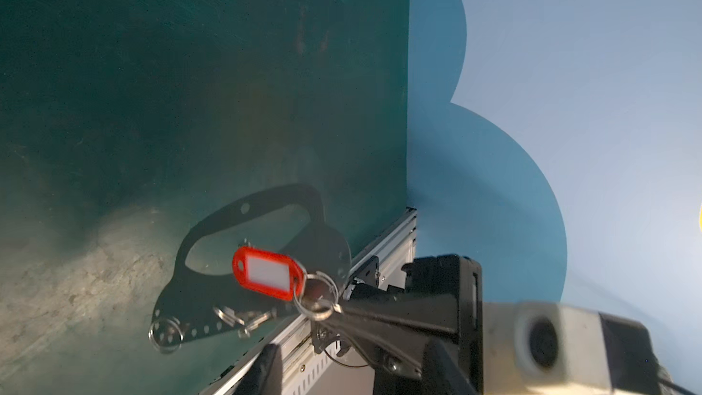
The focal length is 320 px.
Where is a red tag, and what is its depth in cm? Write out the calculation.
Position in the image: (268, 273)
Edge pixels: (261, 293), (274, 252)
Size in pixels = sqrt((274 - 261)^2 + (293 - 252)^2) = 43 px
Actual size: about 2.1 cm
Depth = focal length * actual size / size in pixels = 320 * 2.1 / 43 = 15.6 cm
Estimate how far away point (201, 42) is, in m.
0.287
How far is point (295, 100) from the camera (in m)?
0.398
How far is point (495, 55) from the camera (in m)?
0.620
